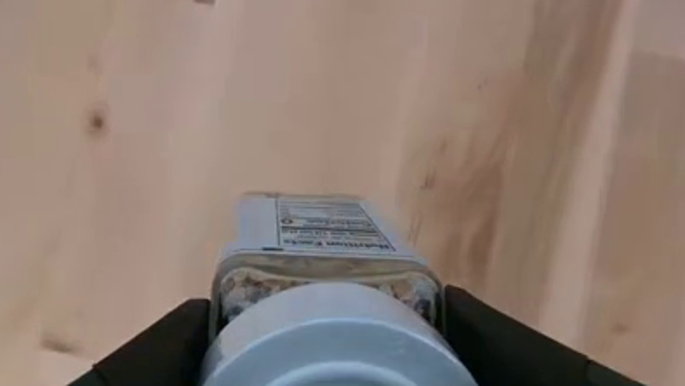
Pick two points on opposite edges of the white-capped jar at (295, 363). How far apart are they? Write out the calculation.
Real size ≈ 3.5 cm
Endpoints: (202, 363), (463, 363)
Size in pixels = 463 - 202 = 261 px
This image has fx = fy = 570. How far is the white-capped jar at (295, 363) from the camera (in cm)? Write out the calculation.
Depth = focal length × real size / size in pixels = 570 × 3.5 / 261 = 7.6 cm
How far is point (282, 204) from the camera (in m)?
0.139
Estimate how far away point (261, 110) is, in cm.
23.9
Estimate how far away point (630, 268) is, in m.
0.240
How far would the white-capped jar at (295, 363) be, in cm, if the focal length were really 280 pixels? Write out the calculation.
Depth = focal length × real size / size in pixels = 280 × 3.5 / 261 = 3.8 cm
